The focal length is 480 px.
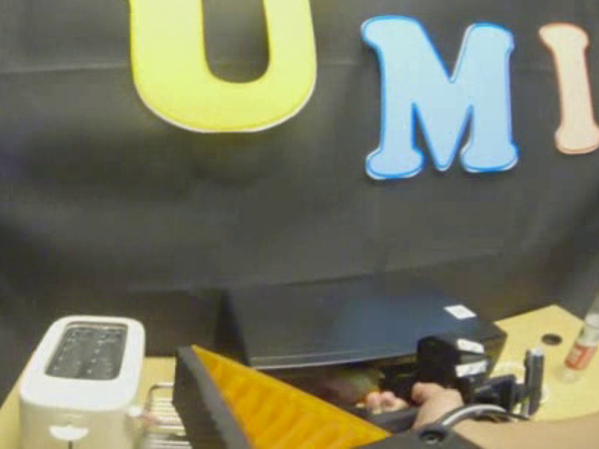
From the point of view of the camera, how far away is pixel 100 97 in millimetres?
663

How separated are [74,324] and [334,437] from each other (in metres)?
0.57

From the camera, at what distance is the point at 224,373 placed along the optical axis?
0.478 feet

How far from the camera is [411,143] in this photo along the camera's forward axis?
2.847ft

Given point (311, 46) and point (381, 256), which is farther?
point (381, 256)

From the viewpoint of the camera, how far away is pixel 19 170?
0.64 metres

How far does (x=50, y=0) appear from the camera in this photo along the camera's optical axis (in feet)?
1.99

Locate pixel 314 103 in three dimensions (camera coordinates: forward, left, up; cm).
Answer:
(78.7, -3.4, 22.4)

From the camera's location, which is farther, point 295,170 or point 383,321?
point 295,170

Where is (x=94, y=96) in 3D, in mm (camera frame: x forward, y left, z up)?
(659, 313, 229)

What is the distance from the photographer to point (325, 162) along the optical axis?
82.0 centimetres

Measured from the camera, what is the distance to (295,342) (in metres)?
0.55

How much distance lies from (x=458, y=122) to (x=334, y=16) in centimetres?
33.6

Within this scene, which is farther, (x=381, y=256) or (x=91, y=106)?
(x=381, y=256)

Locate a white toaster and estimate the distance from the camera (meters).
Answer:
[78, 390], 0.443 meters

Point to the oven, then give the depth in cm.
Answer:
[349,326], 60.2 cm

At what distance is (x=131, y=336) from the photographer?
0.58m

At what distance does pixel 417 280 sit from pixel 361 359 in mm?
299

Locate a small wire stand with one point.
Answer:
(162, 446)

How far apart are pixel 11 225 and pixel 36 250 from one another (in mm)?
65
